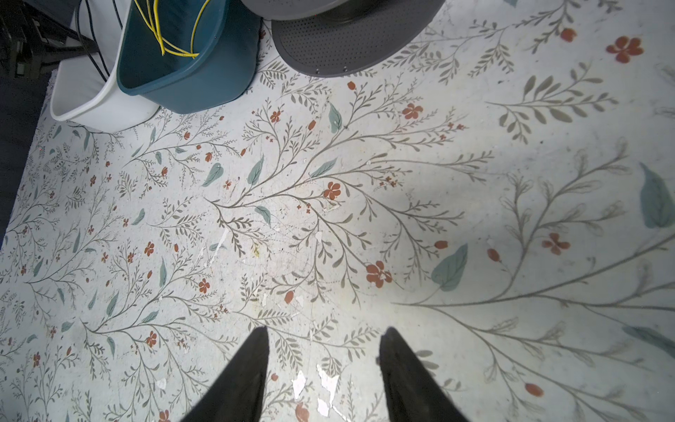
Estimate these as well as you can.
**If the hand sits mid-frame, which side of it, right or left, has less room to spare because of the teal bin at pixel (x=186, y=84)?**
Left.

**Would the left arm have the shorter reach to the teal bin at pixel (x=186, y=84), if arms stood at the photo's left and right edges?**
Yes.

